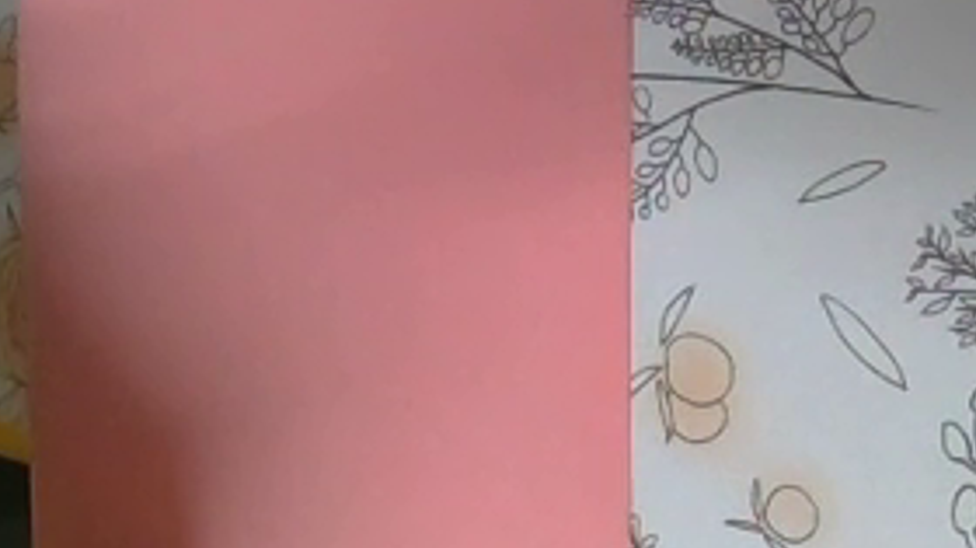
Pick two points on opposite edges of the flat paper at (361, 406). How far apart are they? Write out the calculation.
Real size ≈ 8.1 cm
Endpoints: (34, 408), (627, 406)
Size in pixels = √((627 − 34)² + (408 − 406)²) = 593 px
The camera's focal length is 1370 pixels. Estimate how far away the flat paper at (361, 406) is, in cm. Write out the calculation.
Distance from the camera = focal length × real size / size in pixels = 1370 × 8.1 / 593 = 18.7 cm
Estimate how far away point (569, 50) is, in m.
0.170
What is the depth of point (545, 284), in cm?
17.2
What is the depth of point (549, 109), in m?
0.171
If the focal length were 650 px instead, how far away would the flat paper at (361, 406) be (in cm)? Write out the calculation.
Distance from the camera = focal length × real size / size in pixels = 650 × 8.1 / 593 = 8.9 cm
